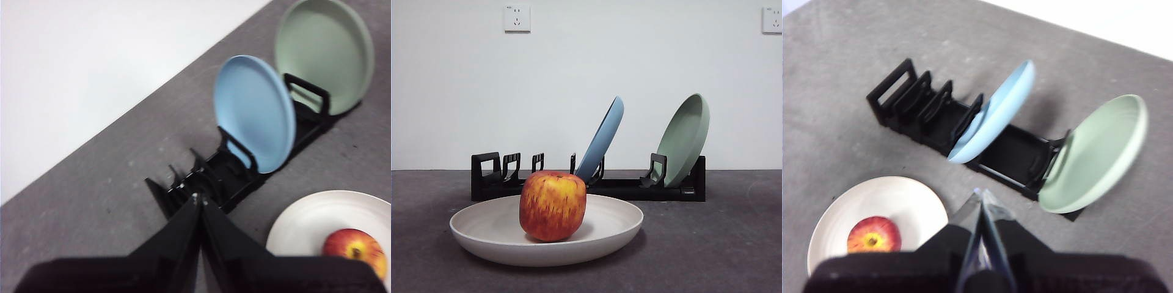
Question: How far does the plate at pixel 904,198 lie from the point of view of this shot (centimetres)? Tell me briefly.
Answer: Close to 45.3 cm.

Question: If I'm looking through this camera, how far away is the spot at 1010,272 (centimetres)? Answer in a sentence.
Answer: It's 7.2 cm away.

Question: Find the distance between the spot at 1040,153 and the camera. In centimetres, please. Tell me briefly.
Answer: Depth: 50.5 cm.

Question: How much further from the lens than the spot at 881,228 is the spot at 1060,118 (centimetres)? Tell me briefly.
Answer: 18.8 cm farther.

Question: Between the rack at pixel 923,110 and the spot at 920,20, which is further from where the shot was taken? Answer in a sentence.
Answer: The spot at 920,20 is the farther one.

